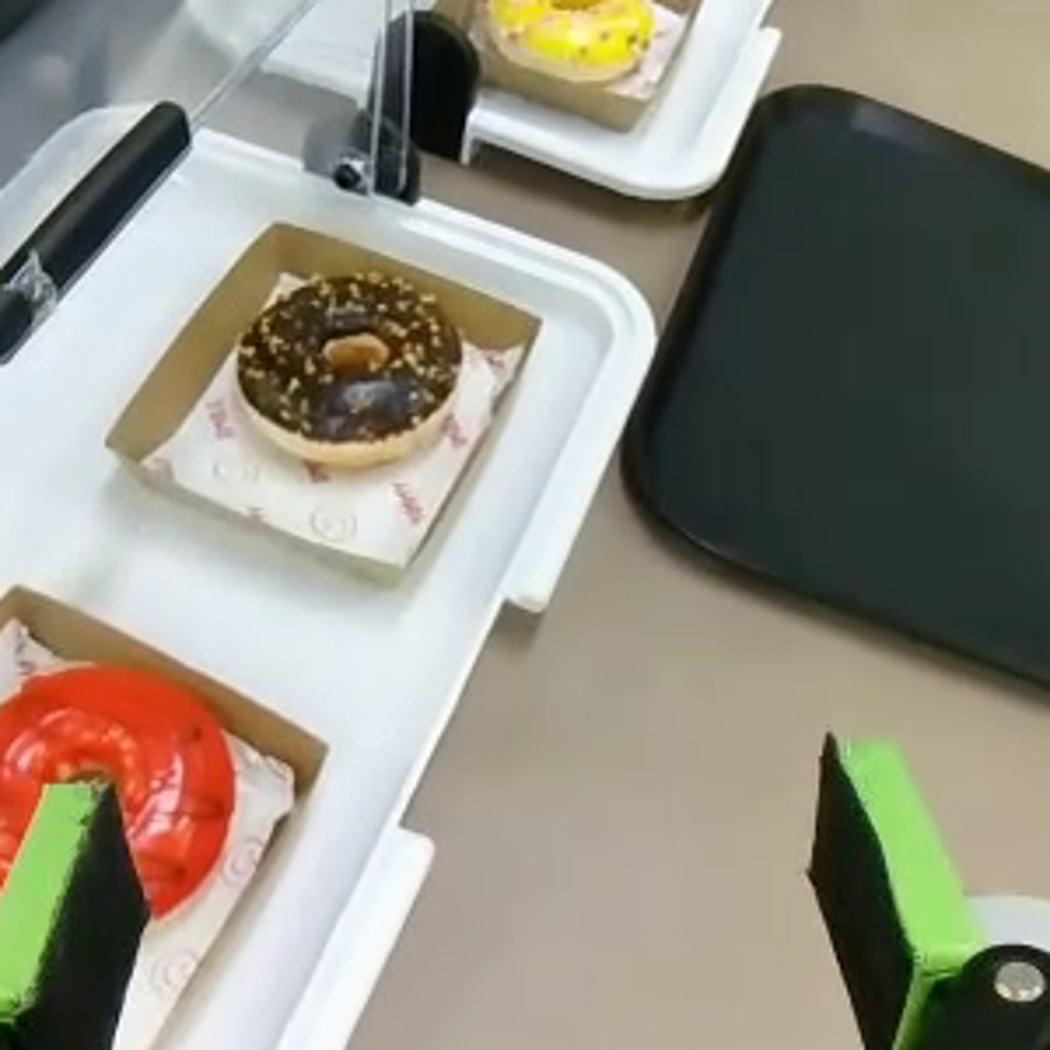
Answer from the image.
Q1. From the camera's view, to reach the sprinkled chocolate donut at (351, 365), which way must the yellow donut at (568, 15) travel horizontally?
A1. left

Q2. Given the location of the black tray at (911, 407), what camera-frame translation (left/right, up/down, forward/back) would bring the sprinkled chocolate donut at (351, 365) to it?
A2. 26.0 cm to the right, then 1.7 cm down, then 4.4 cm forward

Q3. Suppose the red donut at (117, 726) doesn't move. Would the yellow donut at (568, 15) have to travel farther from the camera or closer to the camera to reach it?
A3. closer

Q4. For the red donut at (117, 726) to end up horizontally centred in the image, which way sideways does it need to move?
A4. right

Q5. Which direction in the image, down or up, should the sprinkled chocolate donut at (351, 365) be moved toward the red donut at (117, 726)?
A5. down

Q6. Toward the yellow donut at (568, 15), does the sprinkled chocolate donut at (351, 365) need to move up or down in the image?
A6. up

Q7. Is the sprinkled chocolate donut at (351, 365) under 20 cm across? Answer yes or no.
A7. yes

